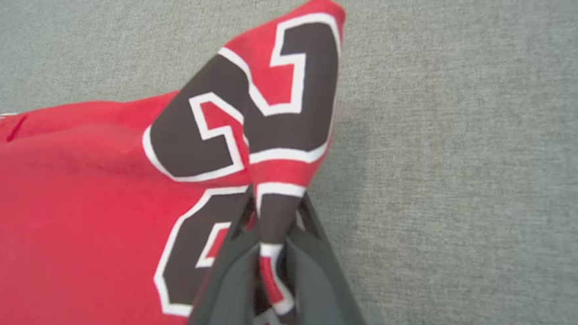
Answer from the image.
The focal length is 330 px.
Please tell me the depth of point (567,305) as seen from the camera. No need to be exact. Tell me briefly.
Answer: 0.12 m, roughly.
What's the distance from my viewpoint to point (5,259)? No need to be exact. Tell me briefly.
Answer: Close to 0.17 m.
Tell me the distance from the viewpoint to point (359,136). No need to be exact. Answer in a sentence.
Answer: It's 0.15 m away.
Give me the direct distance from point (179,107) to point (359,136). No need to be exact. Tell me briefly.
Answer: Roughly 0.08 m.
